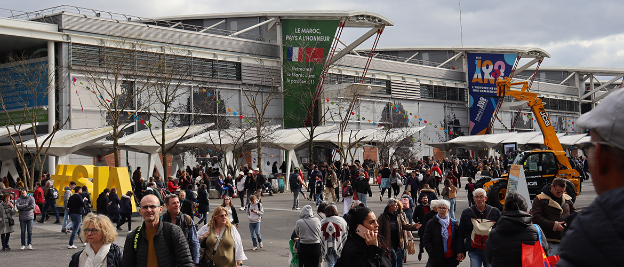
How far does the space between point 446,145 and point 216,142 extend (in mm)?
27469

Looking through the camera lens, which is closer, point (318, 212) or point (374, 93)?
point (318, 212)

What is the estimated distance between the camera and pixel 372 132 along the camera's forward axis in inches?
1412

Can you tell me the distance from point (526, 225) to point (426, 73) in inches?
2043

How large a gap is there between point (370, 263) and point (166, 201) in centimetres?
346

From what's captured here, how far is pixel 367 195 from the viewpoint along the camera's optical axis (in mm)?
26766

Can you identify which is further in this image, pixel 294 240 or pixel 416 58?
pixel 416 58

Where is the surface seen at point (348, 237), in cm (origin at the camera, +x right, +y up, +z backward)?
(31, -90, -457)

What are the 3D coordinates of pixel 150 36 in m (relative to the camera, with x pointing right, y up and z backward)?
(-11.48, 6.90, -37.25)

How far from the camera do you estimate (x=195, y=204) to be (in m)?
16.5

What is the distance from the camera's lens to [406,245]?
8.43 m

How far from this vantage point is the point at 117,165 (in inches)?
970

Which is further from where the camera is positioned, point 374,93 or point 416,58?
point 416,58

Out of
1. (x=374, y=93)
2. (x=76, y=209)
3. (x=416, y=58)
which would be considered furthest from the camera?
(x=416, y=58)

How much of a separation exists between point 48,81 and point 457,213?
26581 mm

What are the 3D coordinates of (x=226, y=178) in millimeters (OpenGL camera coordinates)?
(-4353, -2279, -26891)

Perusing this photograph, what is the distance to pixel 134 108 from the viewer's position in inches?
1438

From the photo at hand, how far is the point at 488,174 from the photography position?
2141 centimetres

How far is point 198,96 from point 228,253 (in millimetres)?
34608

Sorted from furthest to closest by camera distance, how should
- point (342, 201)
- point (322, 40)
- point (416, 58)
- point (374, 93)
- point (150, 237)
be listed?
point (416, 58), point (374, 93), point (322, 40), point (342, 201), point (150, 237)

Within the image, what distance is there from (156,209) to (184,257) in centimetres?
50

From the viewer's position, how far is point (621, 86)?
219 ft

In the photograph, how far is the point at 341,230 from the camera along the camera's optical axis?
7.85m
